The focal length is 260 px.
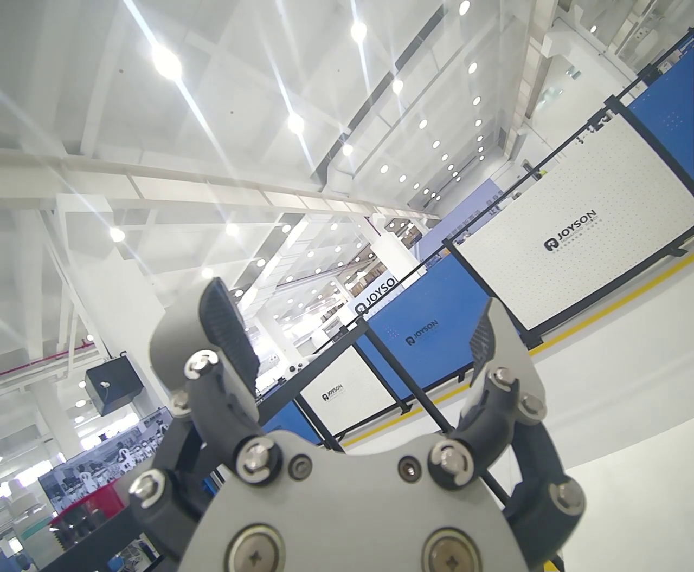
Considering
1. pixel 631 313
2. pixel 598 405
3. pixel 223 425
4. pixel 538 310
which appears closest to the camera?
pixel 223 425

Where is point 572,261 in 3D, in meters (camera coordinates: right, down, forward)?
(1.683, -0.191, 1.930)

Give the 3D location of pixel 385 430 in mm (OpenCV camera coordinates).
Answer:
(341, 1581, 2805)

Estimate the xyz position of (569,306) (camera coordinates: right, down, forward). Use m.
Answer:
(1.717, 0.167, 2.009)

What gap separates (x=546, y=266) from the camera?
2.014m

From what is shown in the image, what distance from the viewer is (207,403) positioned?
6.7cm

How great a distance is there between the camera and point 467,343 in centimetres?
242.1

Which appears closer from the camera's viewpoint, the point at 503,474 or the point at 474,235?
the point at 503,474

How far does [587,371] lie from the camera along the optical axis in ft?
4.885

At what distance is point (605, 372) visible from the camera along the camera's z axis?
137.4 centimetres

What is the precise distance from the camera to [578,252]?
6.241 ft

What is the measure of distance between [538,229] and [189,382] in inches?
97.29

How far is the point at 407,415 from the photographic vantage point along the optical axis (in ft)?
9.063

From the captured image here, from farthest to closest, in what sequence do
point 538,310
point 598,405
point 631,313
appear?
point 538,310 > point 631,313 > point 598,405

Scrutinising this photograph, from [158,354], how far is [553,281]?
254.5 centimetres

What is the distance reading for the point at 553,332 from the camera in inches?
83.18

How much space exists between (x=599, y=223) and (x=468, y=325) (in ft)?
4.129

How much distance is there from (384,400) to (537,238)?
7.180 feet

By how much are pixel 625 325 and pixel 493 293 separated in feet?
2.928

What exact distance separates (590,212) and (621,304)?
0.702 metres

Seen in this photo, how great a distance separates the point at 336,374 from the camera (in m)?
3.108

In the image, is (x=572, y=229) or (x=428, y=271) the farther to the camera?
(x=428, y=271)

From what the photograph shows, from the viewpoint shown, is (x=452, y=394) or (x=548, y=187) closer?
(x=548, y=187)
